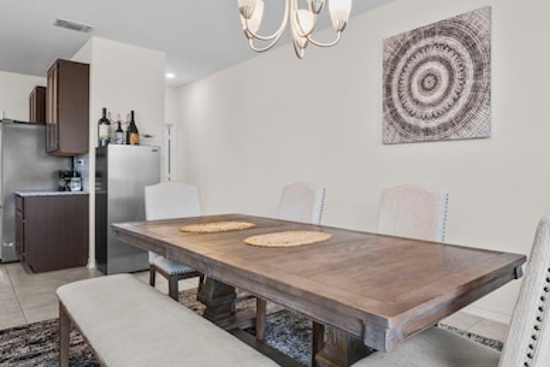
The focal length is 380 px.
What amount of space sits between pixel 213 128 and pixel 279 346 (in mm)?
4283

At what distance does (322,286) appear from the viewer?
108 centimetres

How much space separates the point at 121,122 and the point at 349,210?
2.91 meters

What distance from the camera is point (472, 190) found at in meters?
2.74

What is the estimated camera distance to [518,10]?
8.19ft

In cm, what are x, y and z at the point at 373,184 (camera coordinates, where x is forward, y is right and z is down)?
(352, 96, 2)

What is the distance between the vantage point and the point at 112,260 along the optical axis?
431 cm

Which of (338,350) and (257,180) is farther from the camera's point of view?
(257,180)

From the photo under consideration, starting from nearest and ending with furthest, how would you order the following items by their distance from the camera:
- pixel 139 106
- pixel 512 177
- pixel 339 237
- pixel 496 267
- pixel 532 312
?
pixel 532 312 → pixel 496 267 → pixel 339 237 → pixel 512 177 → pixel 139 106

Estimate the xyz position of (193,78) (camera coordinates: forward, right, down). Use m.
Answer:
(6.43, -1.25, -1.68)

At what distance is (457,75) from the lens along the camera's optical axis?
2.83 m

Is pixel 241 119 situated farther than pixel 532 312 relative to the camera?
Yes

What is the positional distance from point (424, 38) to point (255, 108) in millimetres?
2566

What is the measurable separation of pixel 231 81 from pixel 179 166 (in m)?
2.15

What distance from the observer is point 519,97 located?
8.12 ft

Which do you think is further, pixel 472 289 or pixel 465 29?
pixel 465 29

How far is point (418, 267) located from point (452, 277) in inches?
6.2

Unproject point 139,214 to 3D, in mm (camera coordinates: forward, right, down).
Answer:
(4525, -1475, 362)

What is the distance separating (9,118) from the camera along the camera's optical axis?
646 cm

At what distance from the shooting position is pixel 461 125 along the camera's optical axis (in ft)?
9.18

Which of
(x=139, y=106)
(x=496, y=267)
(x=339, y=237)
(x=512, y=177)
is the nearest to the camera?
(x=496, y=267)

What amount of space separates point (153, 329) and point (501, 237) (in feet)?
7.83

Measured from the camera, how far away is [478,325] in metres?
2.56
